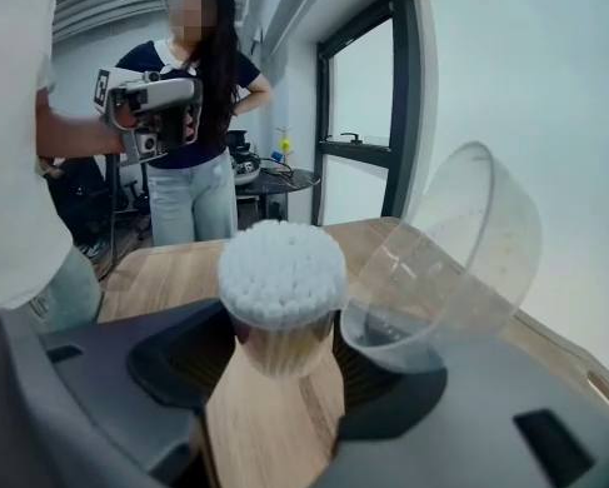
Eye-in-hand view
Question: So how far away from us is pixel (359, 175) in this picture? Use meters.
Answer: About 1.174 meters.

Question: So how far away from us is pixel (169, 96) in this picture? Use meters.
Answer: About 0.143 meters.

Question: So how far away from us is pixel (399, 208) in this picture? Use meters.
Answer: About 0.886 meters.

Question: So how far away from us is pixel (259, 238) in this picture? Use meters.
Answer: About 0.092 meters.

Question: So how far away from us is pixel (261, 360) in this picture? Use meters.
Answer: About 0.108 meters.

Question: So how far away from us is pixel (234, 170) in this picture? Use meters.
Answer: About 0.893 meters.

